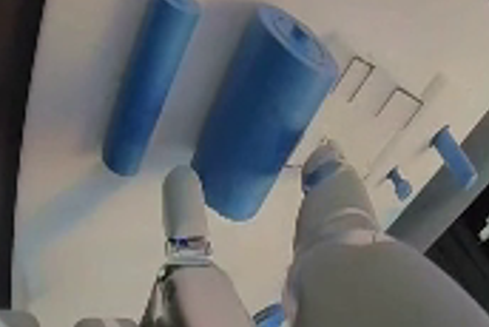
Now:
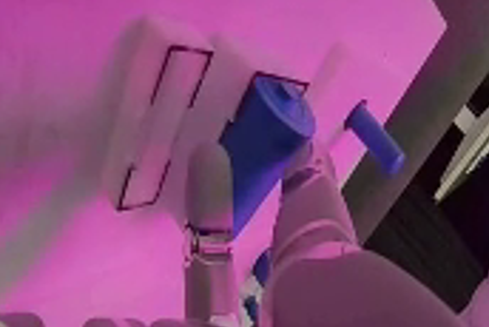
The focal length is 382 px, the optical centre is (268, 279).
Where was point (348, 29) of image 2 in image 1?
[447, 66]
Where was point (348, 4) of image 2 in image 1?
[451, 46]
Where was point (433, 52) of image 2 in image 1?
out of view
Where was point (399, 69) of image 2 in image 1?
[476, 104]
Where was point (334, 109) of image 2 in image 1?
[425, 128]
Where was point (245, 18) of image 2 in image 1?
[388, 45]
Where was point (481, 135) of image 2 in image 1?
out of view
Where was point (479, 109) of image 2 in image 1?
out of view
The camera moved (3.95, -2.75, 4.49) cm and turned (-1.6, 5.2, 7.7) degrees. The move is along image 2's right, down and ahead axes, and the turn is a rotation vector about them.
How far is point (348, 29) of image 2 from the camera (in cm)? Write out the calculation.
In image 1: (447, 66)
Lens distortion: too large to triangulate
Depth ≈ 18.1 cm
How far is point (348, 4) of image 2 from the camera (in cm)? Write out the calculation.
In image 1: (451, 46)
Lens distortion: too large to triangulate
Depth ≈ 16.5 cm
